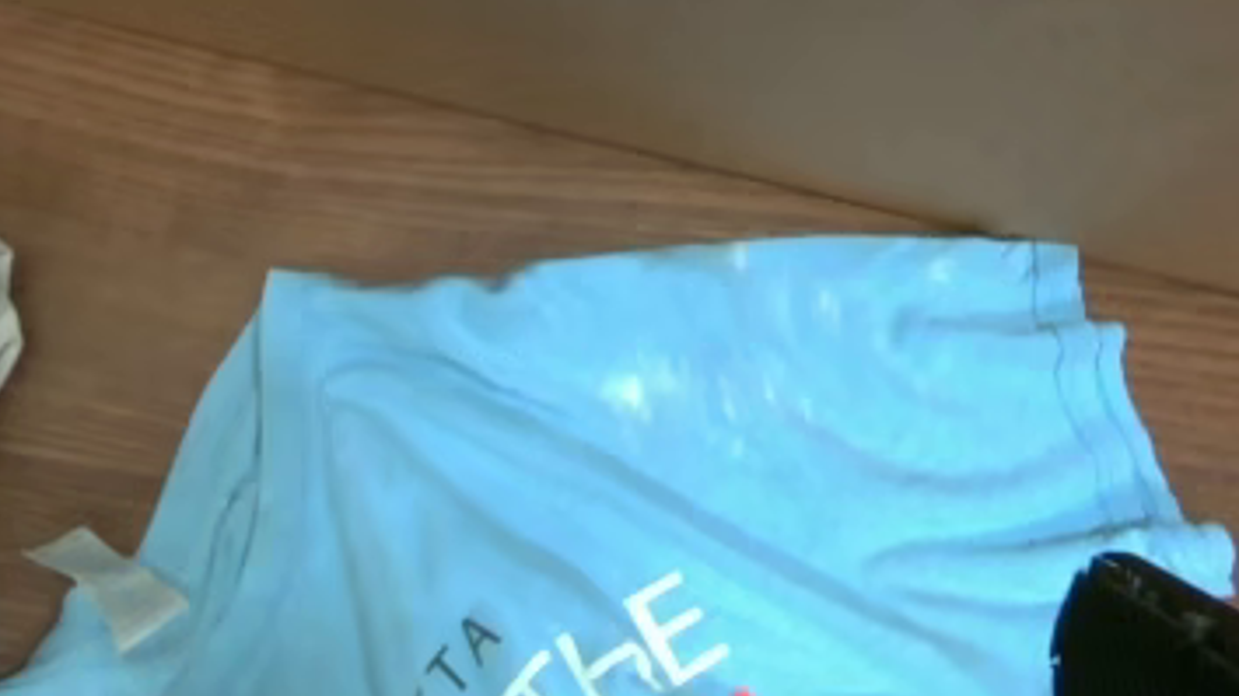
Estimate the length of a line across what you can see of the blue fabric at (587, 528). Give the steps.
Real size ≈ 38.2 cm
Opposite edges: (152, 528), (1195, 528)
Size in the image = 1195 − 152 = 1043 px
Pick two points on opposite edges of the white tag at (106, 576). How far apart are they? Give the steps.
Real size ≈ 4.5 cm
Opposite edges: (66, 535), (156, 628)
Size in the image = √((156 − 66)² + (628 − 535)²) = 129 px
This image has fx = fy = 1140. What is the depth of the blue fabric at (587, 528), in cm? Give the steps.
Depth = focal length × real size ÷ size in the image = 1140 × 38.2 ÷ 1043 = 41.8 cm
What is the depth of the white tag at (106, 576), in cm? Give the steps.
Depth = focal length × real size ÷ size in the image = 1140 × 4.5 ÷ 129 = 39.8 cm
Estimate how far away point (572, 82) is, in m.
0.41
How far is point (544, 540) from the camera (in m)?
0.40
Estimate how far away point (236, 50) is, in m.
0.45
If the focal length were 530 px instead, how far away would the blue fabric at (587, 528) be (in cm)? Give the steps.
Depth = focal length × real size ÷ size in the image = 530 × 38.2 ÷ 1043 = 19.4 cm
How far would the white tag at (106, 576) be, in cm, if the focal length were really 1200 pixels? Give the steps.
Depth = focal length × real size ÷ size in the image = 1200 × 4.5 ÷ 129 = 41.9 cm
